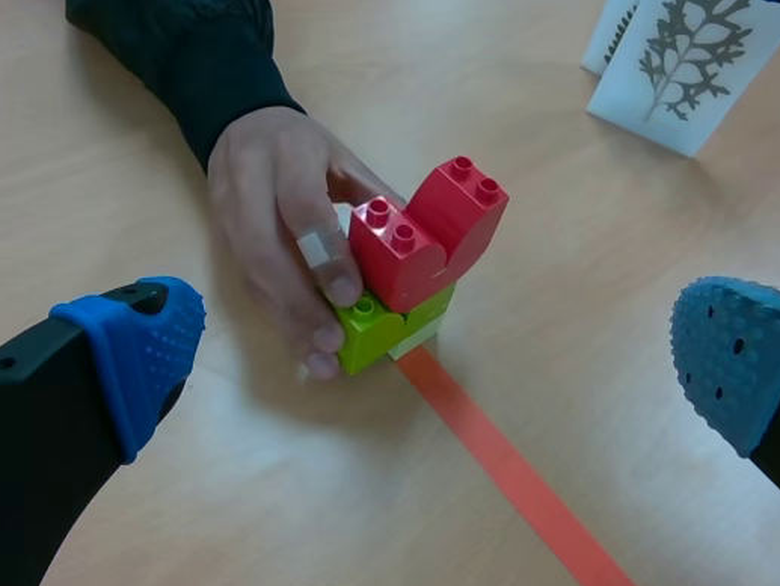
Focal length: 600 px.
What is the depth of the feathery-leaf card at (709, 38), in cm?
38.5
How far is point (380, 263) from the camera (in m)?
0.239
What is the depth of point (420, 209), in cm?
24.4
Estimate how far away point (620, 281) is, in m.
0.351
